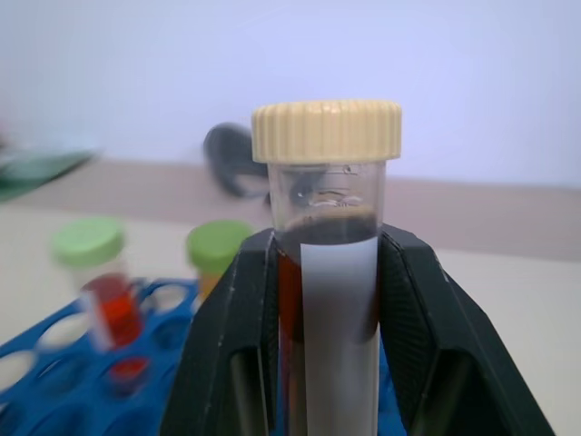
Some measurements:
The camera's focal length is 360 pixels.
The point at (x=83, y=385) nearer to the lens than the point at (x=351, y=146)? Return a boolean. False
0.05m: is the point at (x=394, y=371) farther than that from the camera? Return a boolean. True
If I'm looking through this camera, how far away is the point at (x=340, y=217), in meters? 0.074
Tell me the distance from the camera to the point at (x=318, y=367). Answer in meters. 0.083
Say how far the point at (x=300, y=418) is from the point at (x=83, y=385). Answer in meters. 0.154
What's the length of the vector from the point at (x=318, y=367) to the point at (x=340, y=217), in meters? 0.036
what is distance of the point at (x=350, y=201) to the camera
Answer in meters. 0.074
